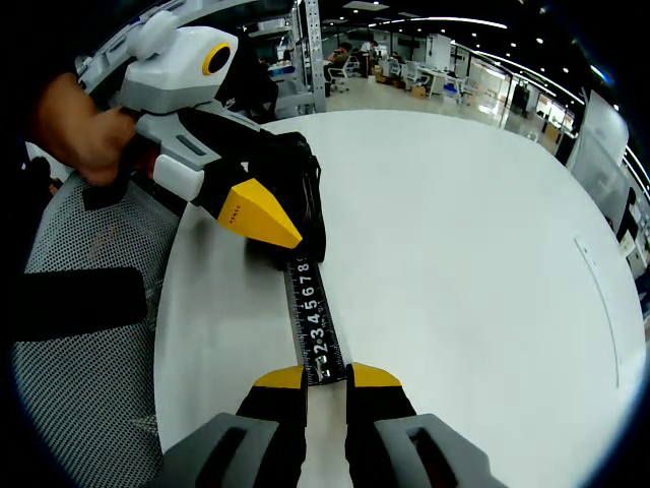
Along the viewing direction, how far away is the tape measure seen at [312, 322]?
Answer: About 12 centimeters from the camera.
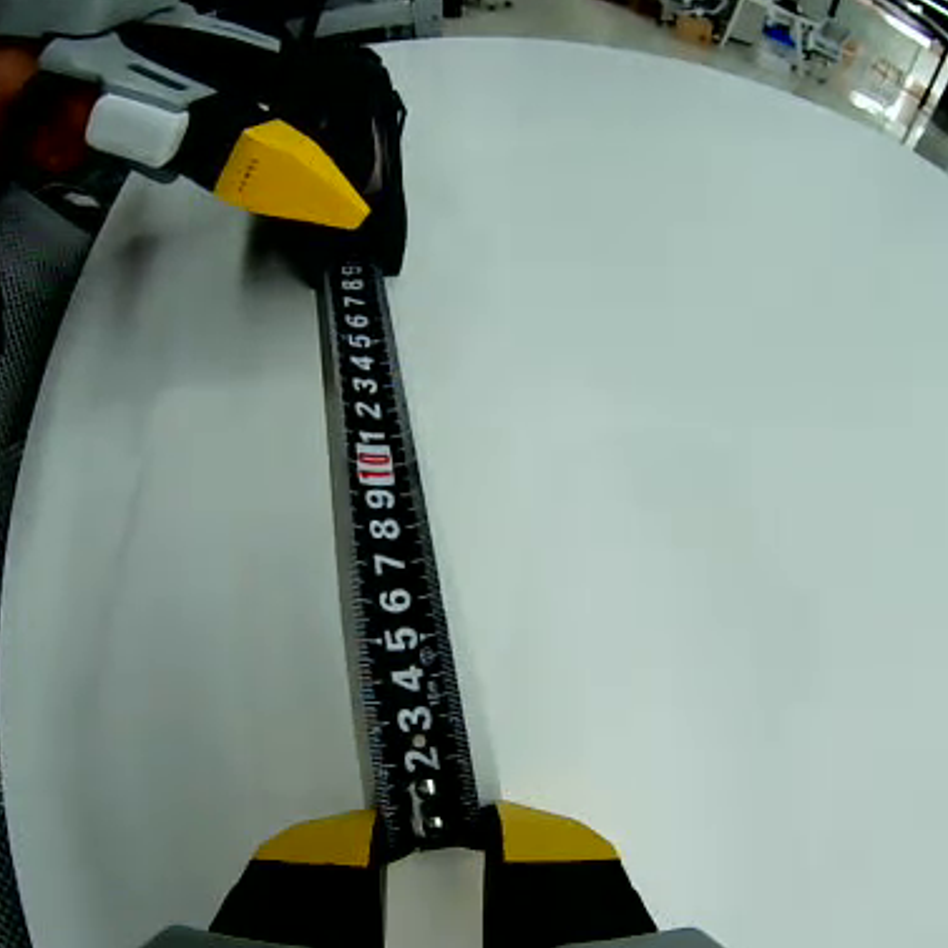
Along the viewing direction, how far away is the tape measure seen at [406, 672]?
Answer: About 12 centimeters from the camera.
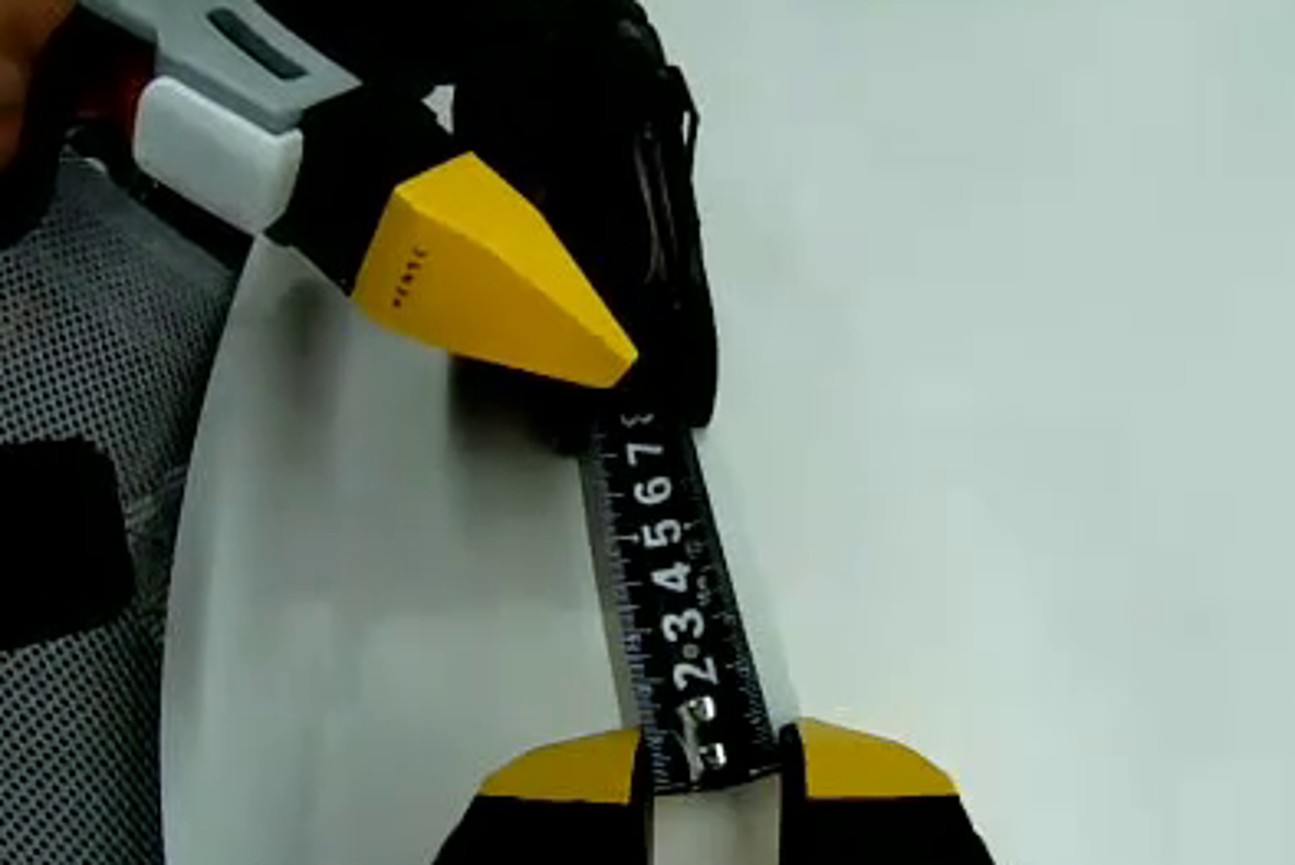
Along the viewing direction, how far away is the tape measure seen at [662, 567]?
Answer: About 13 centimeters from the camera.
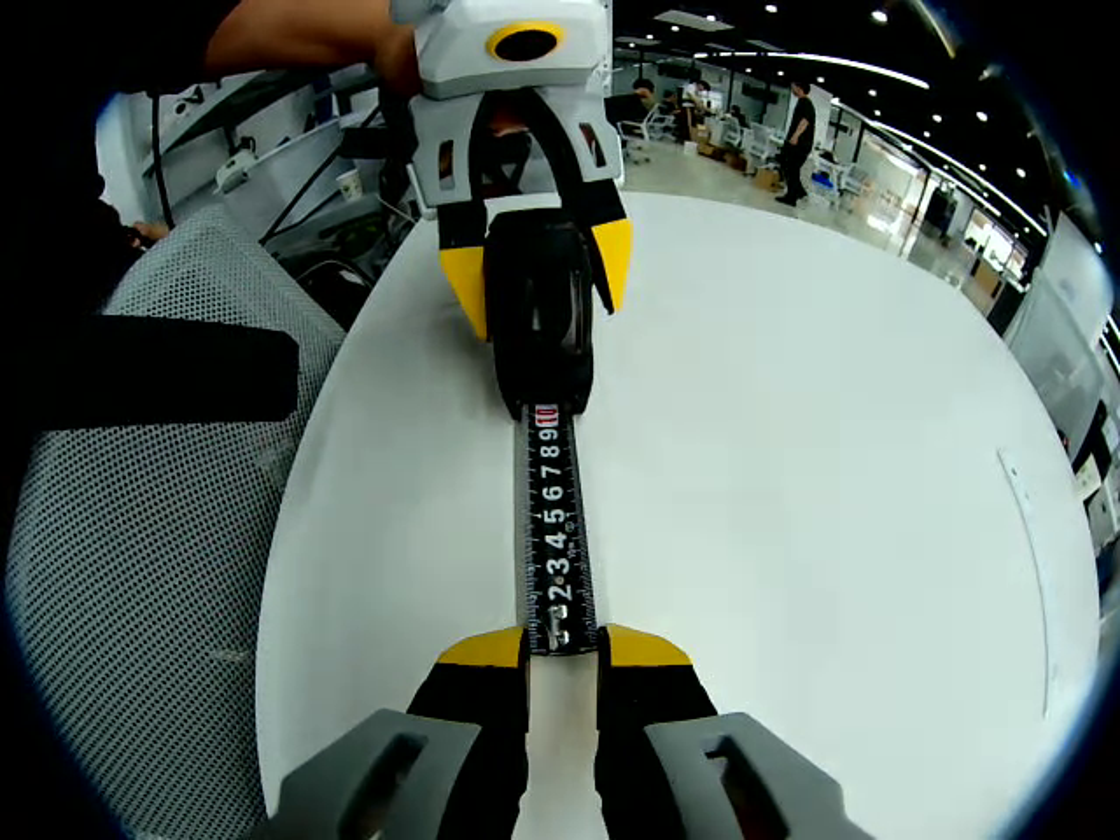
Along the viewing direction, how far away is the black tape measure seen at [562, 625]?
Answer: About 11 centimeters from the camera.
